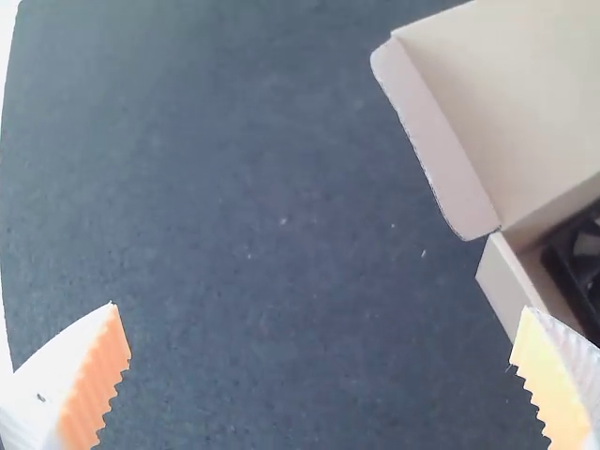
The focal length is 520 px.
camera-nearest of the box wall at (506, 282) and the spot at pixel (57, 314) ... The box wall at (506, 282)
